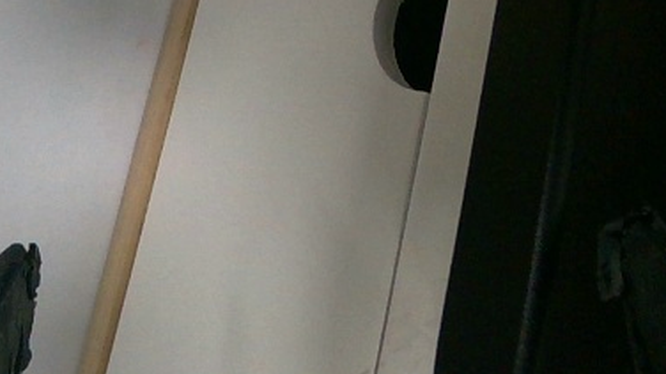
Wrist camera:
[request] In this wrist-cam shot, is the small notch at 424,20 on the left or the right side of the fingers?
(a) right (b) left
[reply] a
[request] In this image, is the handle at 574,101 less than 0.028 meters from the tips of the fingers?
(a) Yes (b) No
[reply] b
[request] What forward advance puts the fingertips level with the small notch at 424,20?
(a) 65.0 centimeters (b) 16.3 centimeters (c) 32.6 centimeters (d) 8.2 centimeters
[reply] d
